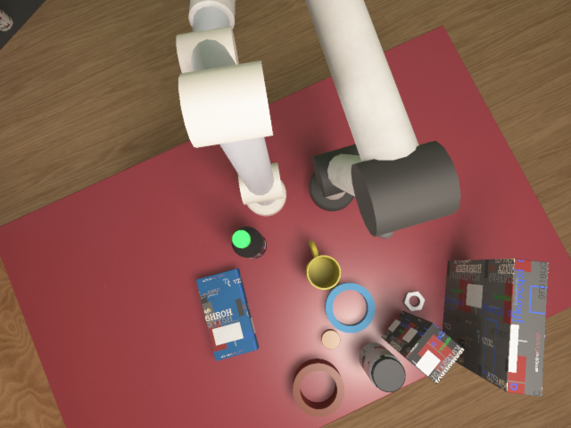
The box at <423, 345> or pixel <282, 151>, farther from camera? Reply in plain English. Pixel <282, 151> sits farther back.
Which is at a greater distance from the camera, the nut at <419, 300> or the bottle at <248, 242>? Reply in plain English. The nut is more distant.
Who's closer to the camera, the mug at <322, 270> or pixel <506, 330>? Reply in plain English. The nearer one is pixel <506, 330>.
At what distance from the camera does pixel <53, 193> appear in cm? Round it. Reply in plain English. Its depth is about 178 centimeters.
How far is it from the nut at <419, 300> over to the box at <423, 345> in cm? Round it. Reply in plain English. About 21 centimeters, straight-line.
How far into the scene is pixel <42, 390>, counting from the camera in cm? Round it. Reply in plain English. Pixel <42, 390> sits about 92 centimeters away.
